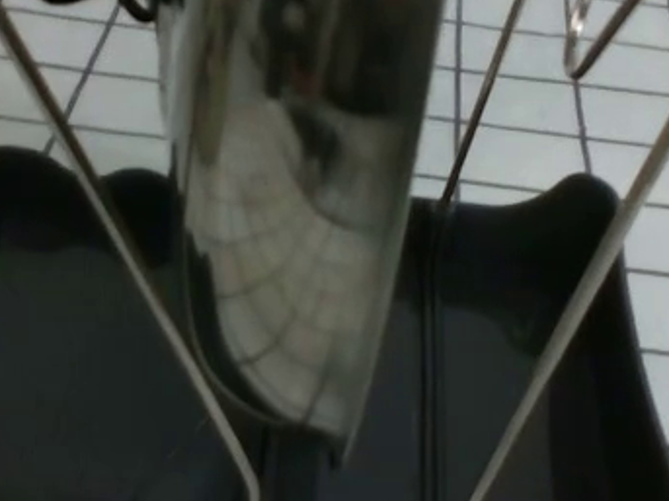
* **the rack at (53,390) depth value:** 336 mm
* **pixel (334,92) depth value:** 167 mm
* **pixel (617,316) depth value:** 352 mm
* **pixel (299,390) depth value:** 211 mm
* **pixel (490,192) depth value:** 448 mm
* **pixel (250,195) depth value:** 185 mm
